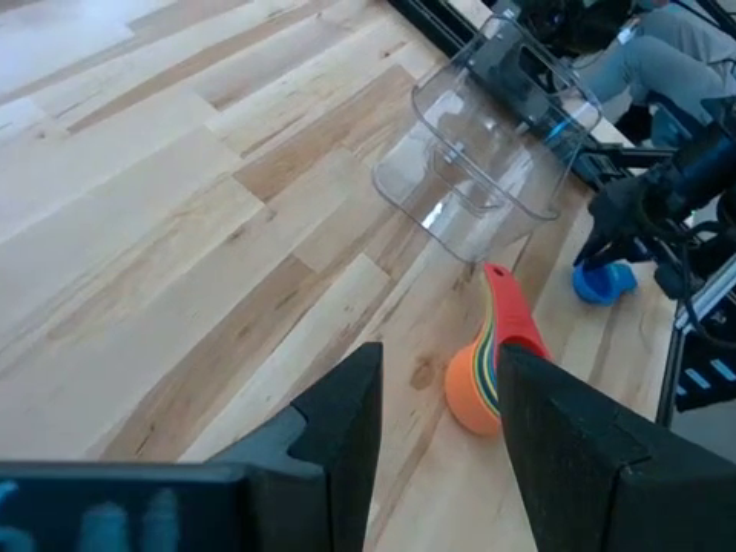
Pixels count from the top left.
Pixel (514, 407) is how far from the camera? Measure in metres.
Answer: That's 0.09m.
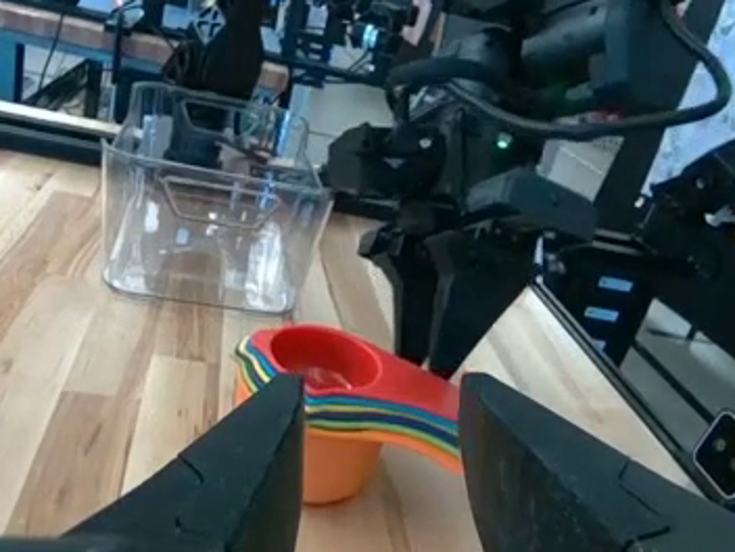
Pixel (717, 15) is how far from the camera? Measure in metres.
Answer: That's 2.72m.
